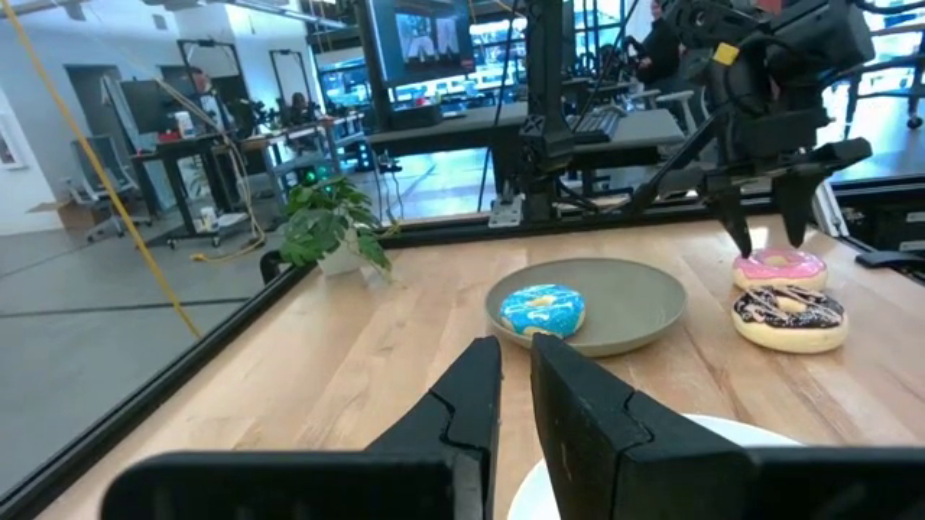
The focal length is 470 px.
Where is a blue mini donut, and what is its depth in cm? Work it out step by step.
Pixel: (544, 309)
Edge pixels: (500, 311), (584, 311)
Apparent size = 584 - 500 = 84 px
Real size ~ 8.0 cm
Depth = focal length * real size / apparent size = 470 * 8.0 / 84 = 44.8 cm
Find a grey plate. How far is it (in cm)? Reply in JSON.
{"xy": [633, 295], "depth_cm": 48.9}
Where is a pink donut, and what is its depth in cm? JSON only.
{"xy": [775, 267], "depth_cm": 46.3}
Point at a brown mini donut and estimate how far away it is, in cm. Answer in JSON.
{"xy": [788, 318], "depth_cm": 37.9}
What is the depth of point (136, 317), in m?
2.792
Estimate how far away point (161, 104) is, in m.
3.695
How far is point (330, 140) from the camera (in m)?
4.033
